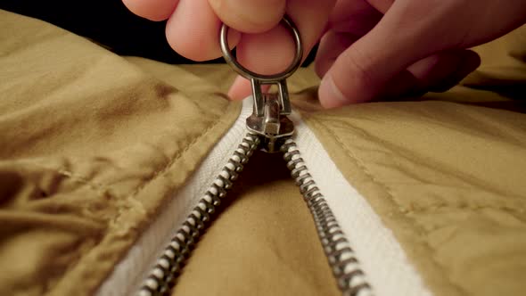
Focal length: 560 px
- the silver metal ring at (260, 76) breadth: 0.021 m
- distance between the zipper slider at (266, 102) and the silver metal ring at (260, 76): 0.007 m
